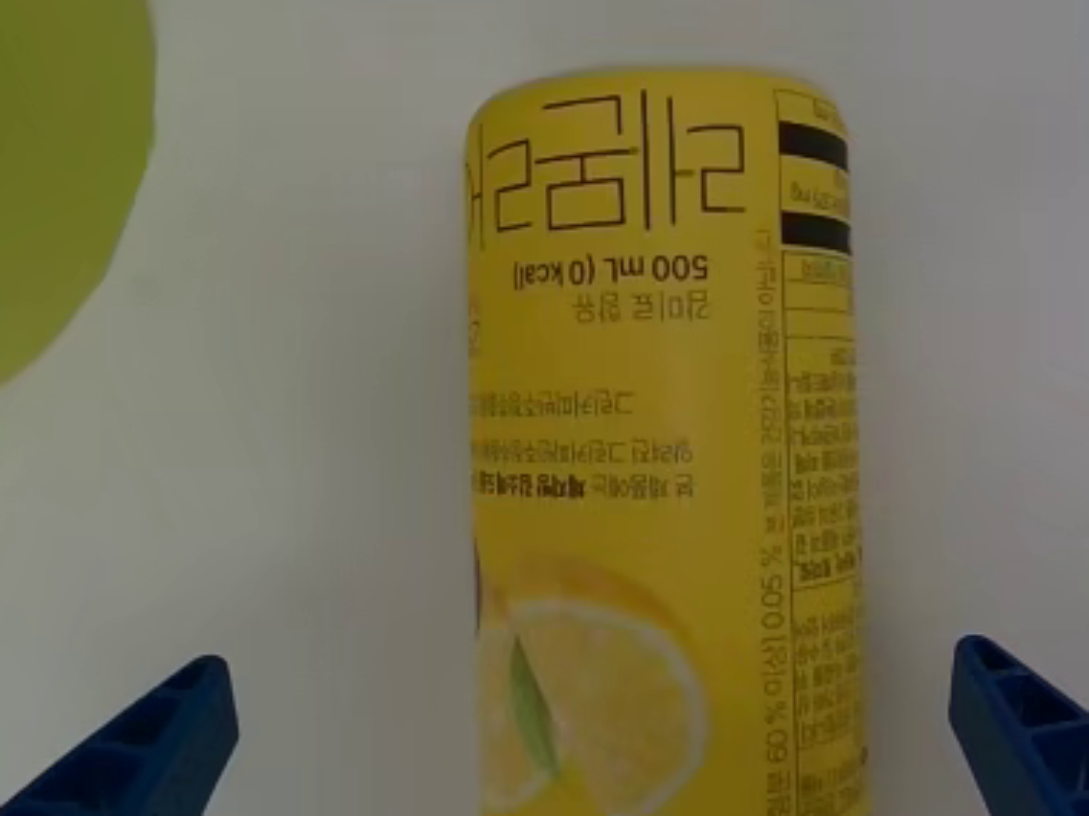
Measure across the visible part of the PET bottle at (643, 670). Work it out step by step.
Real size ≈ 6.0 cm
Edge pixels: (478, 675), (863, 665)
Size in pixels = √((863 − 478)² + (675 − 665)²) = 385 px
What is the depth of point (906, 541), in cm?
21.1
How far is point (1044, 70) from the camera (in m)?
0.21
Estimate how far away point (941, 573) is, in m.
0.21
